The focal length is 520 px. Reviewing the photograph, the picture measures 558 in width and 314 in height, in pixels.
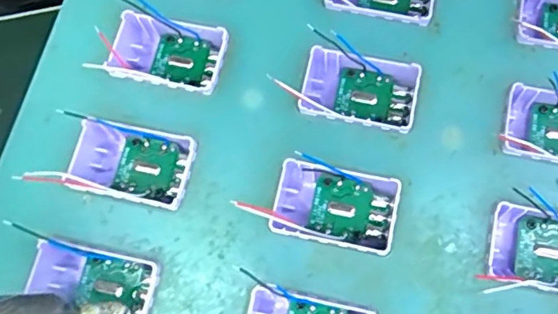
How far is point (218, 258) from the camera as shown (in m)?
0.138

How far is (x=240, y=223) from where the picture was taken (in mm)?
138

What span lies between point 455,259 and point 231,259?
2.19 inches

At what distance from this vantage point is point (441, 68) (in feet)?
0.453

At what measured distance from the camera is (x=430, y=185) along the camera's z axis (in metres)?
0.134

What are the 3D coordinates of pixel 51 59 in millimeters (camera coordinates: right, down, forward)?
(-63, -28, 156)

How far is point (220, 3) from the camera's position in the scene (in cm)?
15.3

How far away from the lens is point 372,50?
141 mm

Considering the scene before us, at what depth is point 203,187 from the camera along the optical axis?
0.466 ft

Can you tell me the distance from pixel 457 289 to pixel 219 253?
0.059 metres

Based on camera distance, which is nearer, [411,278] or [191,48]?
[411,278]

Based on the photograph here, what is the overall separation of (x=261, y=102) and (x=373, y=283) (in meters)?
0.055

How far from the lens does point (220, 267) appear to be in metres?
0.137

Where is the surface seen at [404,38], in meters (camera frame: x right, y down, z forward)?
(0.035, -0.033, 0.141)

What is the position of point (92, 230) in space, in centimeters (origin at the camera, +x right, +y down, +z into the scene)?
(-4.7, 1.8, 14.4)

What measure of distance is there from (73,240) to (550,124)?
130 mm

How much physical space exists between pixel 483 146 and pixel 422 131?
0.017 metres

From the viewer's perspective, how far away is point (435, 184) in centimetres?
13.4

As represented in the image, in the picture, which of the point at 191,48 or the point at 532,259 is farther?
the point at 191,48

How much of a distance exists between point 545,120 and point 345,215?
0.201ft
